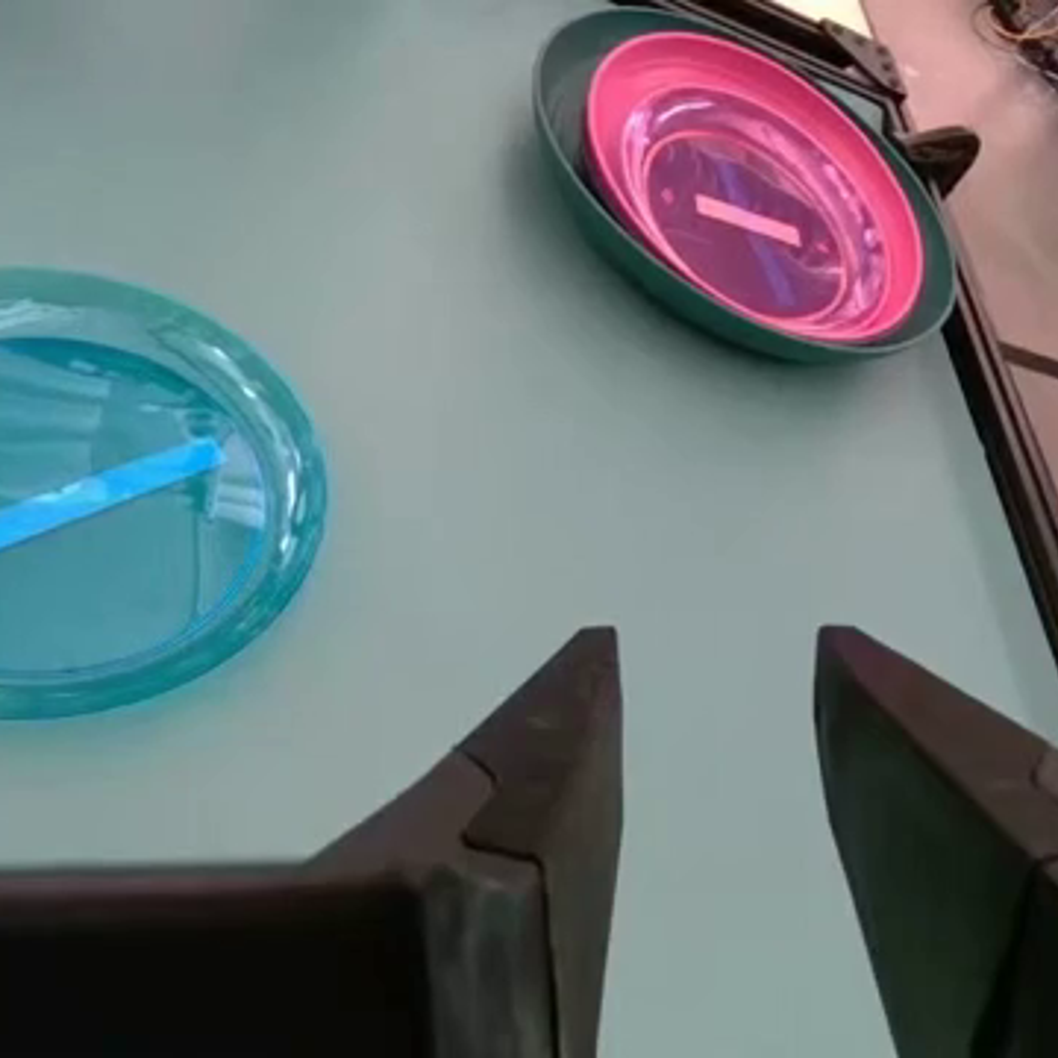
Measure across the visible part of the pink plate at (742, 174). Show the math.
True size ≈ 19.9 cm
Edge pixels: (607, 60), (906, 316)
Apparent size = √((906 - 607)² + (316 - 60)²) = 394 px
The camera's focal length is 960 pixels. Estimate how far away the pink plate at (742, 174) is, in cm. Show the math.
Depth = focal length · true size / apparent size = 960 · 19.9 / 394 = 48.5 cm
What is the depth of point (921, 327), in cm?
48.7
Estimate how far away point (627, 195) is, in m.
0.45
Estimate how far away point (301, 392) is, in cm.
35.1
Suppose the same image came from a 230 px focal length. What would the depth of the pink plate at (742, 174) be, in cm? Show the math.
Depth = focal length · true size / apparent size = 230 · 19.9 / 394 = 11.6 cm
